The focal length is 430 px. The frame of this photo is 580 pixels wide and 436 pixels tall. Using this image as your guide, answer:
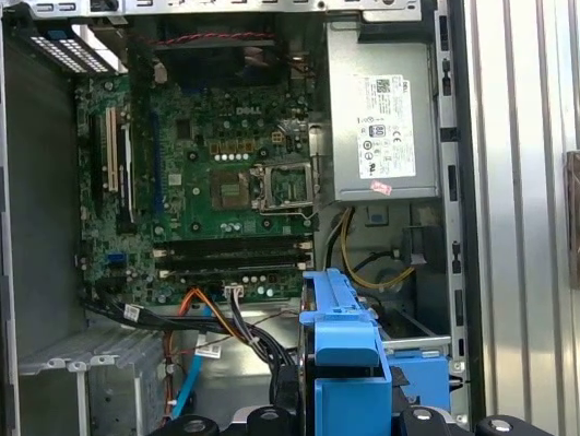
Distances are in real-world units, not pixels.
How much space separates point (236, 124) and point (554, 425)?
0.497 metres

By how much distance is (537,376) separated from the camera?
48.0 centimetres

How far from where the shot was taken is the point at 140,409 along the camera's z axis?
33.1cm

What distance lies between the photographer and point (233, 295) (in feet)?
1.409

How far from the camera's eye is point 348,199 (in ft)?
1.059

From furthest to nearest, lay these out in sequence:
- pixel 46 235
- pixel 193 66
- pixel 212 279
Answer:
pixel 212 279 > pixel 46 235 > pixel 193 66

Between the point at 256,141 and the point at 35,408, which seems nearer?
the point at 35,408

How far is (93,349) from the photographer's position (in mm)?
364

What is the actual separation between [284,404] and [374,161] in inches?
9.11

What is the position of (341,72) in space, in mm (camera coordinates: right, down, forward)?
(39, -110, 325)

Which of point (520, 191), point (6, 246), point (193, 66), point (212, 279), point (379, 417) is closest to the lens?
point (379, 417)

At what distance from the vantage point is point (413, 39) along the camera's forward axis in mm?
325

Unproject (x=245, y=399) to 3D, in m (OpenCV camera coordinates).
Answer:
(-0.049, 0.200, 0.477)

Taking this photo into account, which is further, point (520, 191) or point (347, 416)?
point (520, 191)

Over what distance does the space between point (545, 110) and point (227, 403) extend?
491 millimetres

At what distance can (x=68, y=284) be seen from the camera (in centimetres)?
42.8

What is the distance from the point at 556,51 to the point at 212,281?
47.0 cm

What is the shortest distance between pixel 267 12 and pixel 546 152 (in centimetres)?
36.4

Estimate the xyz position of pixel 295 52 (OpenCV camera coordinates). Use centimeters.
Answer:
(0.5, -14.7, 38.7)

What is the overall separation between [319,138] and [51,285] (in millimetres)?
293

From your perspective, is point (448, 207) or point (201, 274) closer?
point (448, 207)

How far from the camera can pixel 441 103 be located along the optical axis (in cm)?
31.5

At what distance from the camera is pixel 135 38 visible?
37.1cm
